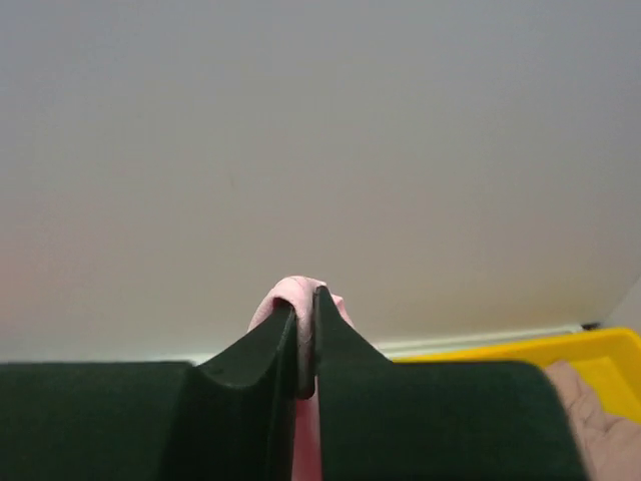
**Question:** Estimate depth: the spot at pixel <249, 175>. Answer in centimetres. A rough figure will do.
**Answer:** 39 cm

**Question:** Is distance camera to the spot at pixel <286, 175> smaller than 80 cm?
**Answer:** yes

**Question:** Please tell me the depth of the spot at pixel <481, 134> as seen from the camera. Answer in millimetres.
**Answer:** 376 mm

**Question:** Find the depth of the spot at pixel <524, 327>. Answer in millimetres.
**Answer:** 621 mm

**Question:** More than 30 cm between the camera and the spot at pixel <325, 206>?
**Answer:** yes

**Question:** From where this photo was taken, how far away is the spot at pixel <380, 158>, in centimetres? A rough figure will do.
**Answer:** 39 cm

